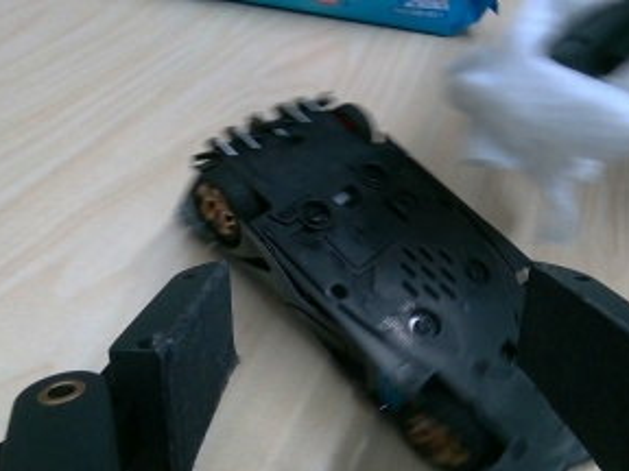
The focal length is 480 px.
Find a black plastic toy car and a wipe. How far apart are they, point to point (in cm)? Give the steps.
Black plastic toy car: pixel (389, 267), depth ≈ 12.2 cm
Wipe: pixel (560, 121), depth ≈ 11.5 cm
Offset across the image ≈ 5.4 cm
Depth offset = 12.2 - 11.5 = 0.7 cm
Distance = sqrt(offset across the image^2 + depth offset^2) = sqrt(5.4^2 + 0.7^2) = 5.4 cm
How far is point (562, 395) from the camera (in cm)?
7.8
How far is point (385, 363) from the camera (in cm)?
11.5
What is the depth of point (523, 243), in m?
0.206
